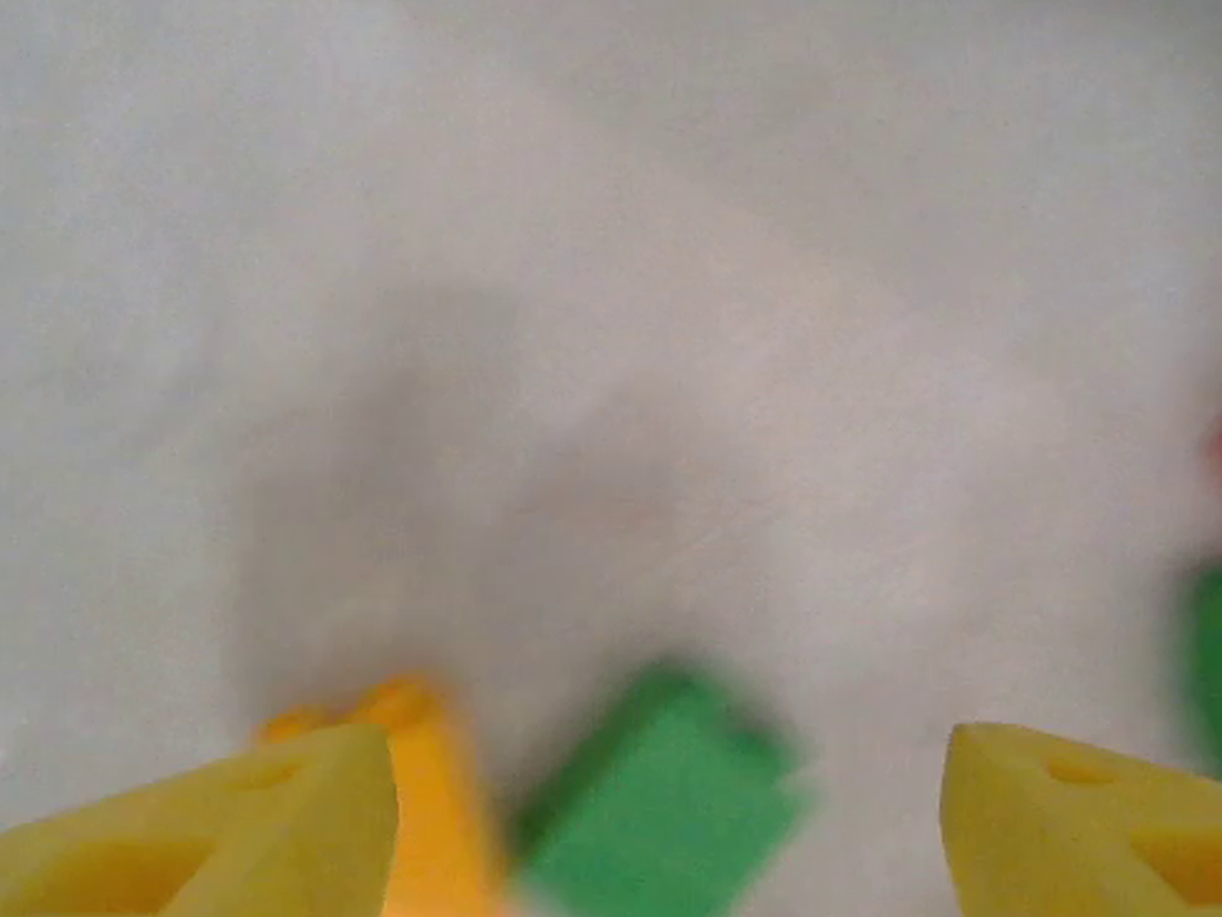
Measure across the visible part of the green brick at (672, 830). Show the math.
Actual span ≈ 3.5 cm
Endpoints: (577, 746), (742, 892)
Span in pixels = √((742 - 577)² + (892 - 746)²) = 220 px
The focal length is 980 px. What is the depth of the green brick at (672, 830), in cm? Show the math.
Distance from the camera = focal length × actual span / span in pixels = 980 × 3.5 / 220 = 15.6 cm
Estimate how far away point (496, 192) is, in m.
0.154
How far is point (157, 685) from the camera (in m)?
0.147
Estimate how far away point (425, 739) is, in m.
0.141
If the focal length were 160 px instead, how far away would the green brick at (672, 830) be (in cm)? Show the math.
Distance from the camera = focal length × actual span / span in pixels = 160 × 3.5 / 220 = 2.5 cm
